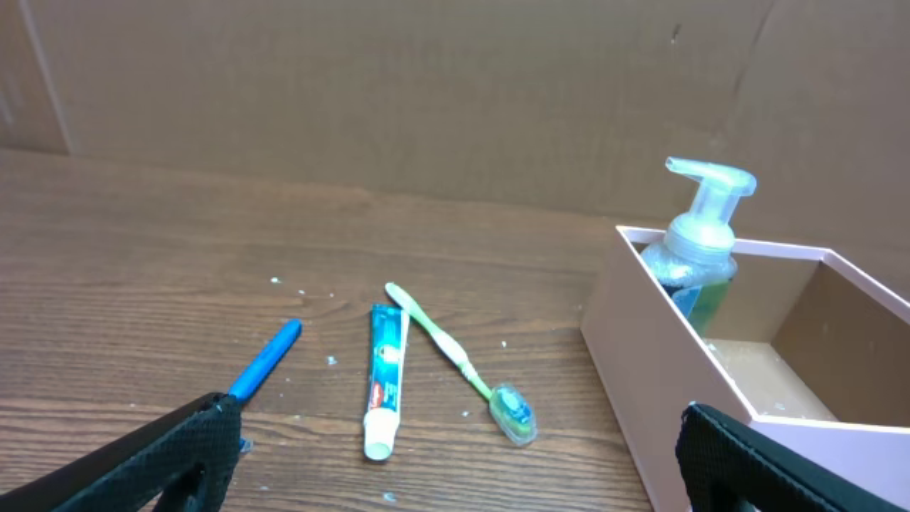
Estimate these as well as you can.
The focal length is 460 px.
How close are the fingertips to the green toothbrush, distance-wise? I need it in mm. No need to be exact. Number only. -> 215
